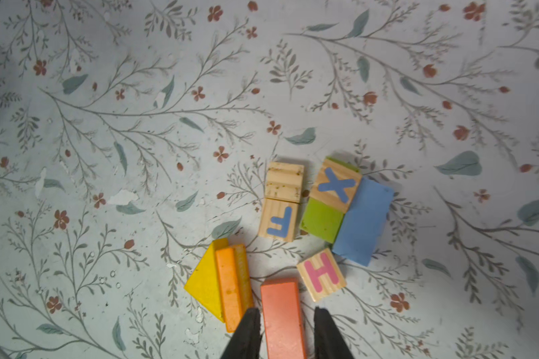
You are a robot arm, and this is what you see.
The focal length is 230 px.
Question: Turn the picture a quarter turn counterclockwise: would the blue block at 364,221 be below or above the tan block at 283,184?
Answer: above

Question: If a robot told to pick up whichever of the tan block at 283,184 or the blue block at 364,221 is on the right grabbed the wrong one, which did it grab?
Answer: the tan block

